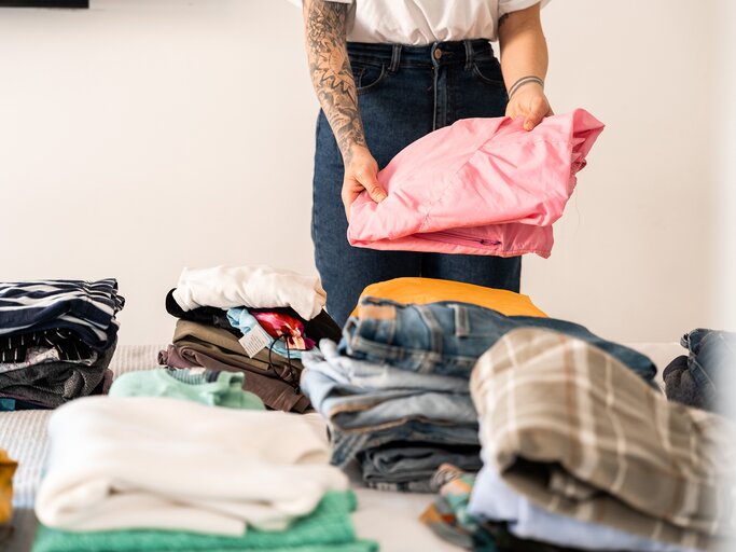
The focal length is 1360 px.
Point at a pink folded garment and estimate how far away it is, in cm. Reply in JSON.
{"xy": [477, 187], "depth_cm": 209.2}
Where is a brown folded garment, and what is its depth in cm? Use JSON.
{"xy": [237, 360], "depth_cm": 224.0}
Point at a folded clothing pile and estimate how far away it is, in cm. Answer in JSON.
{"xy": [415, 383], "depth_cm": 171.4}
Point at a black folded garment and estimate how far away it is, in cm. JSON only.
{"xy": [222, 322], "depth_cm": 229.8}
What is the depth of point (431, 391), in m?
1.719
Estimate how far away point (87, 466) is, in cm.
148.6
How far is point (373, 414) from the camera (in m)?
1.698
